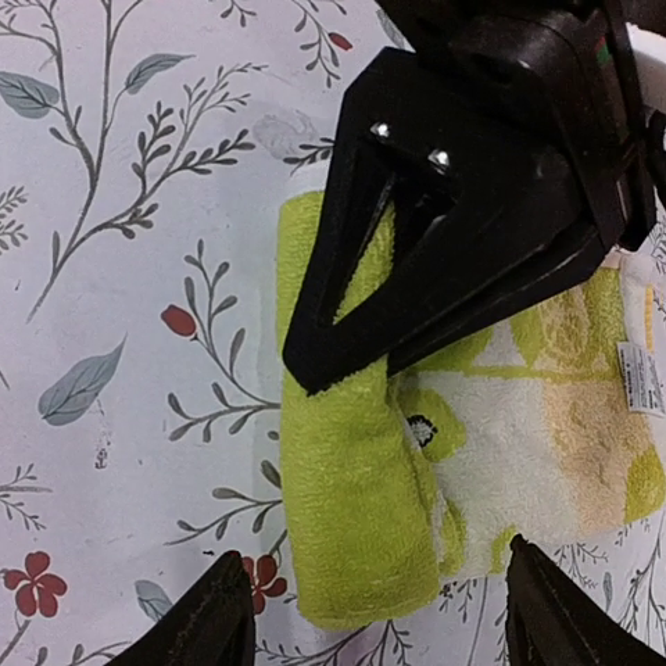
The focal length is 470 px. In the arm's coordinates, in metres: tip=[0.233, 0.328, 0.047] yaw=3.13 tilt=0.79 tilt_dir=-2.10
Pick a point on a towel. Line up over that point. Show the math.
Towel: at (508, 436)
Where the gripper would land: (363, 562)
Error right in the image: about 0.058 m
Error up in the image: about 0.029 m
Image right, in the arm's axes = (cos(yaw), sin(yaw)) = (cos(3.13), sin(3.13)) = (-1.000, 0.012)
Image up, in the arm's axes = (-sin(yaw), cos(yaw)) = (-0.012, -1.000)
Move = error right * image right + error up * image up = 0.058 * (-1.000, 0.012) + 0.029 * (-0.012, -1.000) = (-0.058, -0.028) m
New position = tip + move = (0.233, 0.328) + (-0.058, -0.028) = (0.175, 0.300) m
Length of the move = sqrt((-0.058)^2 + (-0.028)^2) = 0.064 m
Lined up before moving (within 0.02 m)? 0.064 >= 0.02, so no
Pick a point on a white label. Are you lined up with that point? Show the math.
White label: at (638, 364)
Where the gripper would land: (363, 562)
Error right in the image: about 0.131 m
Error up in the image: about 0.054 m
Image right, in the arm's axes = (cos(yaw), sin(yaw)) = (cos(3.13), sin(3.13)) = (-1.000, 0.012)
Image up, in the arm's axes = (-sin(yaw), cos(yaw)) = (-0.012, -1.000)
Move = error right * image right + error up * image up = 0.131 * (-1.000, 0.012) + 0.054 * (-0.012, -1.000) = (-0.132, -0.052) m
New position = tip + move = (0.233, 0.328) + (-0.132, -0.052) = (0.101, 0.276) m
Length of the move = sqrt((-0.132)^2 + (-0.052)^2) = 0.142 m
Lined up (within 0.02 m)? 0.142 >= 0.02, so no
